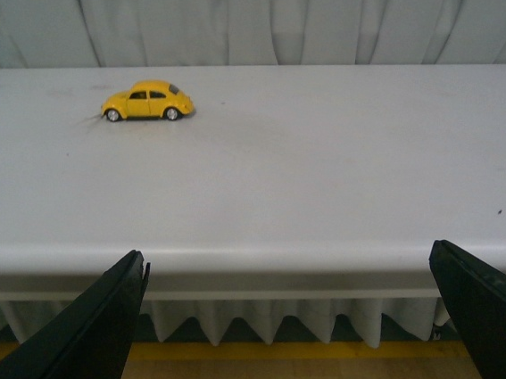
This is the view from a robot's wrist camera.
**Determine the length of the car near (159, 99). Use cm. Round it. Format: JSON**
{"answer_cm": 12}

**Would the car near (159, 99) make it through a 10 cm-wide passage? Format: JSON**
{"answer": true}

